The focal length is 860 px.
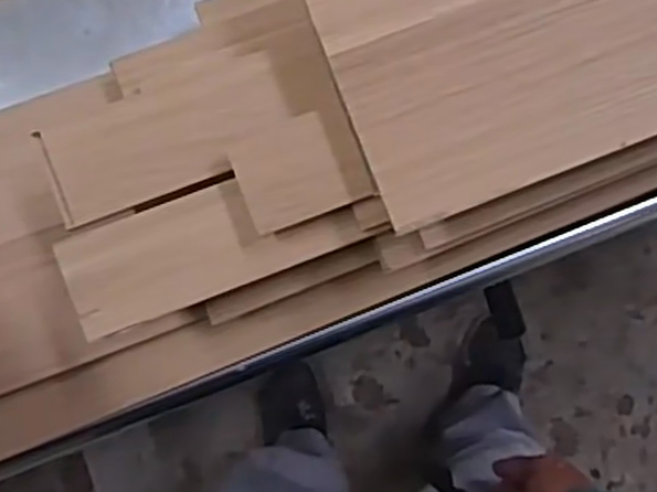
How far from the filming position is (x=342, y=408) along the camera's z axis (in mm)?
1379

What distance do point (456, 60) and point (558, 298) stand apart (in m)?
1.053

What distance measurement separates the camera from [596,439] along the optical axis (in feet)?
4.610

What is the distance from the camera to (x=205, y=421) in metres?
1.366

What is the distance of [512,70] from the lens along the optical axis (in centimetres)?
41.7

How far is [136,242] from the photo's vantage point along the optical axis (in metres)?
0.451

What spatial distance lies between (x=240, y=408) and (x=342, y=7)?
3.384ft

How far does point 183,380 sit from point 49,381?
0.259 ft

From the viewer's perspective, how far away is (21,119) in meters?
0.510

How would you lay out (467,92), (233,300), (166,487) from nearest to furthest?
1. (467,92)
2. (233,300)
3. (166,487)

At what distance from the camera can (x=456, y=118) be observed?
0.416m

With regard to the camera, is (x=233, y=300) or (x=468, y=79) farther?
(x=233, y=300)

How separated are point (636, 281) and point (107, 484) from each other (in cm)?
91.3

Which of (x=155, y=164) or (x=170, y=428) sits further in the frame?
(x=170, y=428)

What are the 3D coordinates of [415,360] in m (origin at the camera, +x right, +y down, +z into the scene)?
(0.142, 0.186, 1.402)

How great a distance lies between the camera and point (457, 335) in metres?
1.400

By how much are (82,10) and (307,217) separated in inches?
9.01

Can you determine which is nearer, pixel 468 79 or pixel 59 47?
pixel 468 79

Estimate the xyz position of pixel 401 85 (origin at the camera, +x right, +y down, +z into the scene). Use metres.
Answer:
(0.035, -0.078, 0.417)

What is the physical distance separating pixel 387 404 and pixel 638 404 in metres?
0.417

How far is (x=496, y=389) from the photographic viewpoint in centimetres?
125.7

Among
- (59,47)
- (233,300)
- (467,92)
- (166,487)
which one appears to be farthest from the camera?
(166,487)

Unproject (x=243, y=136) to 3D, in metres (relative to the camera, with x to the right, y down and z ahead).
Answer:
(-0.044, -0.056, 0.443)
